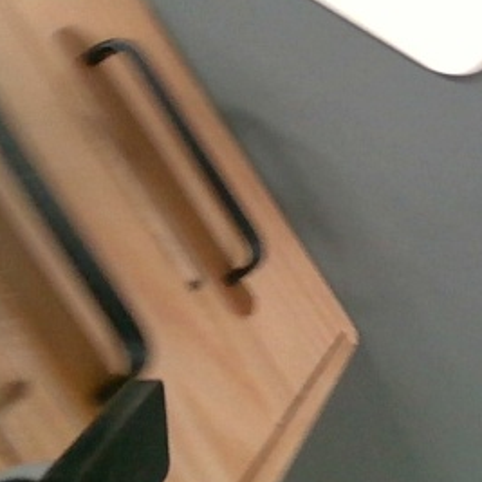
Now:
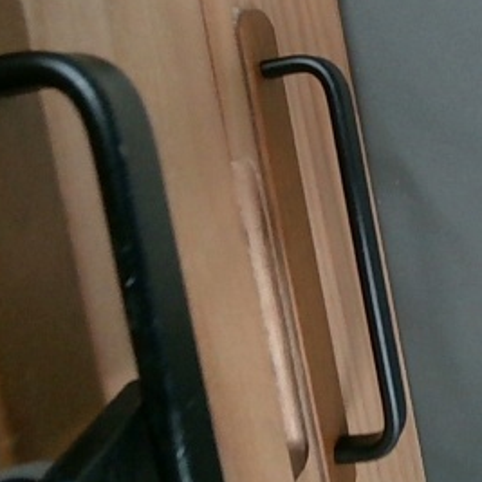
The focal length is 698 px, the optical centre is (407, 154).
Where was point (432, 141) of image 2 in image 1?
[255, 85]
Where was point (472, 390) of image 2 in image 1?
[358, 247]
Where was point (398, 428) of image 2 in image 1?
[264, 253]
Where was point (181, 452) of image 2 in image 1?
moved
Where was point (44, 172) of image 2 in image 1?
out of view
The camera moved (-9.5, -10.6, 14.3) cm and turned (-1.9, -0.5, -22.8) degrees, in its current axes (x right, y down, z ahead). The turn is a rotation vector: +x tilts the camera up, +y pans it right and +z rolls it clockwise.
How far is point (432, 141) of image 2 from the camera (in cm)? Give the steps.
Same point in image 1: (255, 85)
Lens distortion: small
Without the rotation = (255, 85) rotated by (1.9, 0.5, 22.8) degrees = (304, 10)
Shift in y = 10 - 141 = -131 px
Pixels from centre = 10 - 154 = -144 px
Depth = (focal length · move down - pixels from centre · move ahead) / shift = (698 · (-10.6) - (-144) · 14.3) / (-131) = (-7398.8 - (-2059.2)) / (-131) = -5339.6 / (-131) = 40.8 cm
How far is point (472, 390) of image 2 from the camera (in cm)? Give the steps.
Same point in image 1: (358, 247)
Lens distortion: small
Without the rotation = (358, 247) rotated by (1.9, 0.5, 22.8) degrees = (337, 199)
Shift in y = 199 - 390 = -191 px
Pixels from centre = 199 - 154 = 45 px
Depth = (focal length · move down - pixels from centre · move ahead) / shift = (698 · (-10.6) - 45 · 14.3) / (-191) = (-7398.8 - 643.5) / (-191) = -8042.3 / (-191) = 42.1 cm
